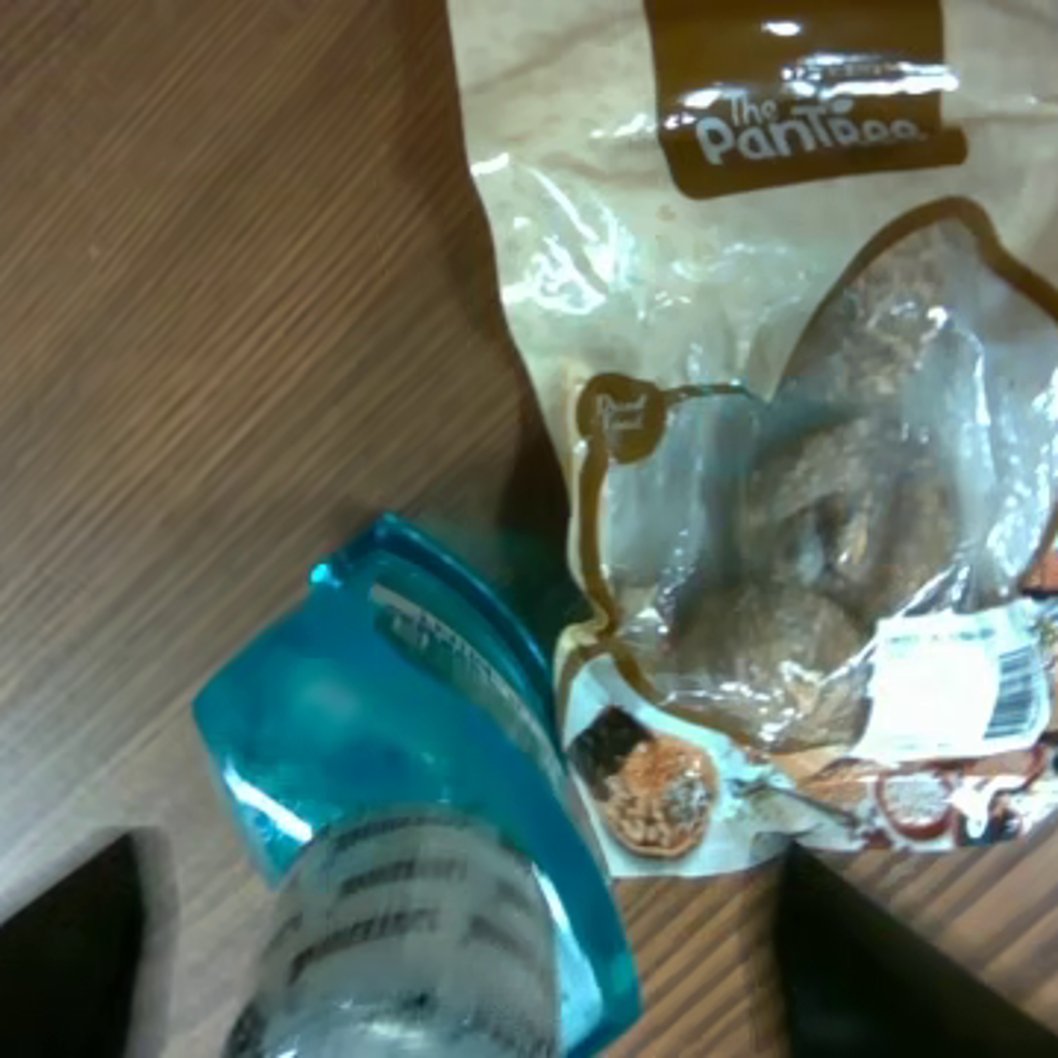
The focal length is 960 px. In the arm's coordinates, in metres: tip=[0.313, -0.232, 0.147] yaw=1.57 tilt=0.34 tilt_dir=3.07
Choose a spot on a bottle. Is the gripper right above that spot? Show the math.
Bottle: at (371, 718)
Spot straight below the gripper: (455, 877)
Error right in the picture: about -0.010 m
Error up in the picture: about 0.008 m
Picture right, in the arm's axes = (cos(yaw), sin(yaw)) = (cos(1.57), sin(1.57)) = (0.001, 1.000)
Picture up, in the arm's axes = (-sin(yaw), cos(yaw)) = (-1.000, 0.001)
Move = error right * picture right + error up * picture up = -0.010 * (0.001, 1.000) + 0.008 * (-1.000, 0.001) = (-0.008, -0.010) m
Target = tip + move = (0.313, -0.232) + (-0.008, -0.010) = (0.305, -0.242) m
Length of the move = sqrt((-0.008)^2 + (-0.010)^2) = 0.013 m
Lined up (within 0.02 m)? 0.013 < 0.02, so yes
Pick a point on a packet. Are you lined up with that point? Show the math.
Packet: at (792, 174)
Spot straight below the gripper: (455, 877)
Error right in the picture: about 0.078 m
Error up in the picture: about 0.103 m
Picture right, in the arm's axes = (cos(yaw), sin(yaw)) = (cos(1.57), sin(1.57)) = (0.001, 1.000)
Picture up, in the arm's axes = (-sin(yaw), cos(yaw)) = (-1.000, 0.001)
Move = error right * picture right + error up * picture up = 0.078 * (0.001, 1.000) + 0.103 * (-1.000, 0.001) = (-0.103, 0.078) m
Target = tip + move = (0.313, -0.232) + (-0.103, 0.078) = (0.210, -0.154) m
Length of the move = sqrt((-0.103)^2 + 0.078^2) = 0.129 m
Lined up (within 0.02 m)? 0.129 >= 0.02, so no
